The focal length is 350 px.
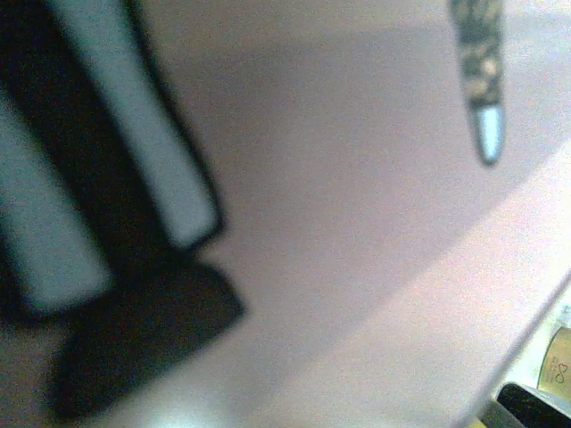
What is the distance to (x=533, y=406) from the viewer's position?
131mm

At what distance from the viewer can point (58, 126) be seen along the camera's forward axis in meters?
0.077

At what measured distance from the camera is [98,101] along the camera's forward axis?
0.081m

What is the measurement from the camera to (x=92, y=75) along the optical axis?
0.080 meters

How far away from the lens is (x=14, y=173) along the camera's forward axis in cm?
7.3

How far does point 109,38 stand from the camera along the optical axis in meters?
0.080

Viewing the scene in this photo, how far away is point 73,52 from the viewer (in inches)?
3.04

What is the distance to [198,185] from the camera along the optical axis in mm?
98

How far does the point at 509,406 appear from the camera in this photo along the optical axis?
0.135 m
